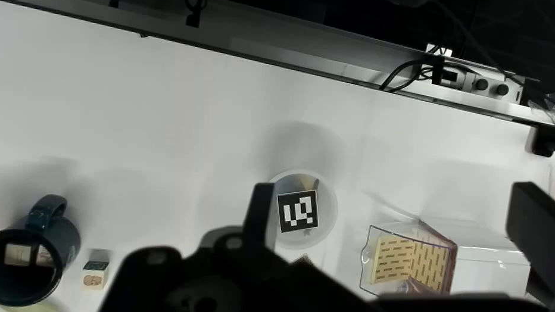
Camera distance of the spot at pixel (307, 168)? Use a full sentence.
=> The spot at pixel (307, 168) appears at a camera distance of 69.4 centimeters.
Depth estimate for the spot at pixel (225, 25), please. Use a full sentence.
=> In this image, the depth of the spot at pixel (225, 25) is roughly 73.5 centimeters.
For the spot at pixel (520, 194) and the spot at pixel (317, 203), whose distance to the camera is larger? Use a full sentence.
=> Of the spot at pixel (520, 194) and the spot at pixel (317, 203), the camera is farther from the spot at pixel (317, 203).
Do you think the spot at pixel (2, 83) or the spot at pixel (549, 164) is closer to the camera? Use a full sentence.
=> Comparing the spot at pixel (2, 83) and the spot at pixel (549, 164), the smaller distance from the camera belongs to the spot at pixel (2, 83).
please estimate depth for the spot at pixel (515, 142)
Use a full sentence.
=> The estimated depth of the spot at pixel (515, 142) from the camera is 73.5 centimeters.
